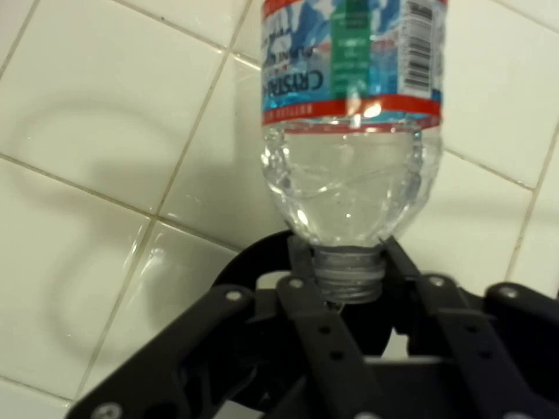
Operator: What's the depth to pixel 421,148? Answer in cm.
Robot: About 13.9 centimetres from the camera.
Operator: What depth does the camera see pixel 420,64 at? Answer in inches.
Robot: About 5.2 inches.
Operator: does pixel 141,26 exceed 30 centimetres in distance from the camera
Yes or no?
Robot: No
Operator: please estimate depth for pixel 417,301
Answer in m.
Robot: 0.124 metres from the camera.
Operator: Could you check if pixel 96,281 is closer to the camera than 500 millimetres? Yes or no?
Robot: Yes
